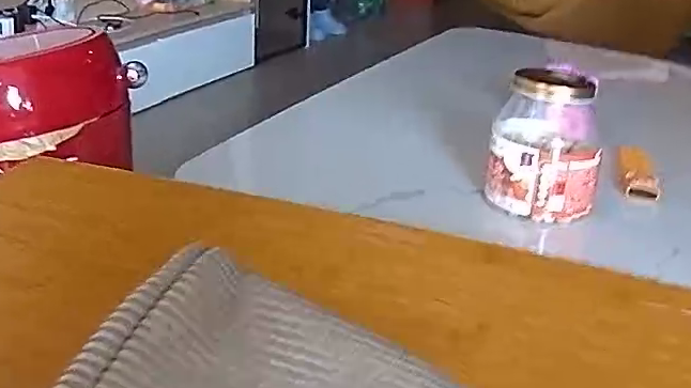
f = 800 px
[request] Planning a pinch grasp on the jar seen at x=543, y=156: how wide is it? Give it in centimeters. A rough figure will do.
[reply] roughly 11 centimeters
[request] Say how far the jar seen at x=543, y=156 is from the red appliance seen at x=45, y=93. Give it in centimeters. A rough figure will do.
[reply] roughly 52 centimeters
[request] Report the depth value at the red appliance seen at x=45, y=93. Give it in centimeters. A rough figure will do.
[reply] roughly 79 centimeters
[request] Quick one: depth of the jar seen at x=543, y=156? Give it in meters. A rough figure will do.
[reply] roughly 0.77 meters
